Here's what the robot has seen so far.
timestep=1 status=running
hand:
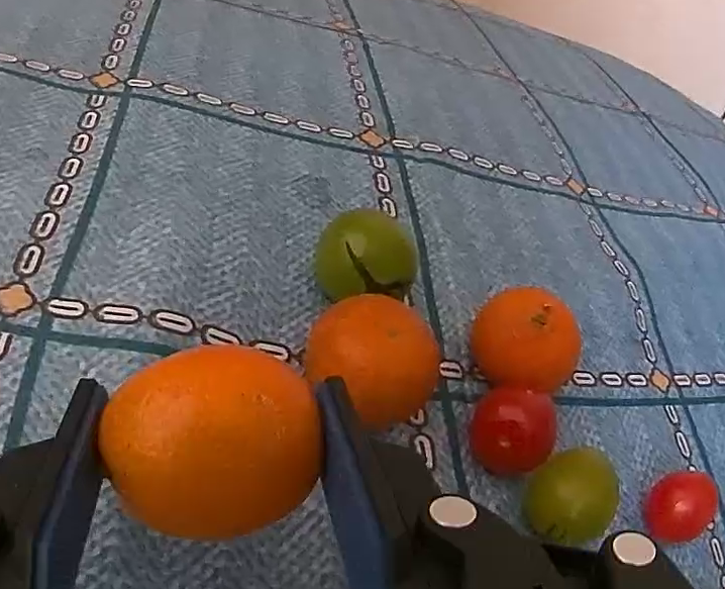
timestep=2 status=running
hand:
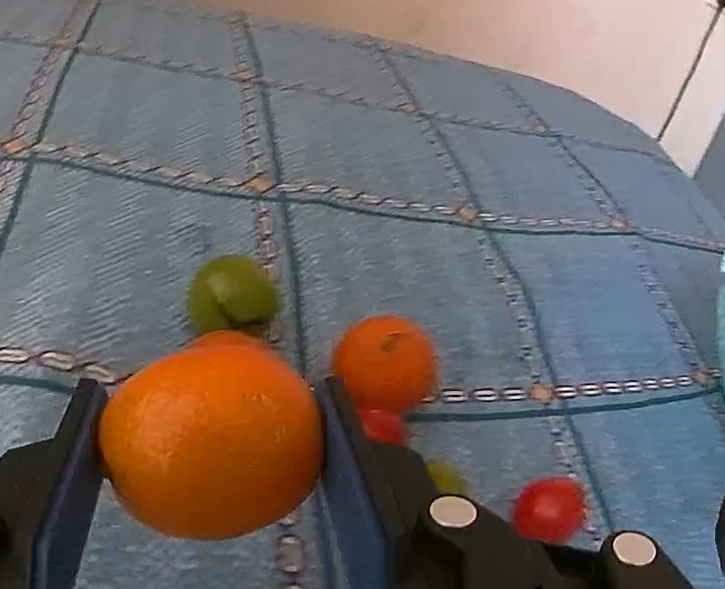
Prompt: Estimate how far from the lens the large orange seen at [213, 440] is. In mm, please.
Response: 99

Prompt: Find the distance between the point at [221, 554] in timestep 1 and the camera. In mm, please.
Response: 141

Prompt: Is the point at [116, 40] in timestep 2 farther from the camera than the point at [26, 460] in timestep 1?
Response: yes

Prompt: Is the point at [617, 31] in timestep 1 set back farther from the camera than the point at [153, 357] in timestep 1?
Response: yes

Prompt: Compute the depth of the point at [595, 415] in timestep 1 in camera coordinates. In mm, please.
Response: 224

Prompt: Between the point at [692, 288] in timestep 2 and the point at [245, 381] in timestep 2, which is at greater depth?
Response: point at [692, 288] in timestep 2

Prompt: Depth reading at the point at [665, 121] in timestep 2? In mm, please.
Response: 1466

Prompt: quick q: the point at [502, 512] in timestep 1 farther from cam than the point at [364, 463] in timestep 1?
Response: yes

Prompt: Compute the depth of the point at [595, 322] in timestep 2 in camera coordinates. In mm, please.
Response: 331

